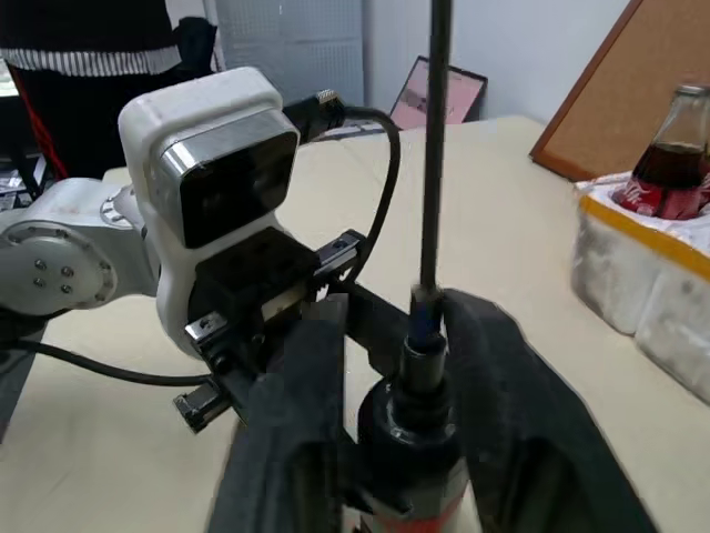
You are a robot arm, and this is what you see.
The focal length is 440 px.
Query: In this picture, how far from the camera is the spot at x=33, y=413?
Result: 30.6cm.
Query: Judging from the image, how far is the spot at x=33, y=413 from the spot at x=656, y=384?
Result: 44.5cm.
Query: Determine the distance from the spot at x=46, y=110 to the spot at x=139, y=249.
Result: 88.2cm.
Query: Does the spot at x=465, y=278 sit beyond the 26cm mark from the camera?
Result: Yes.
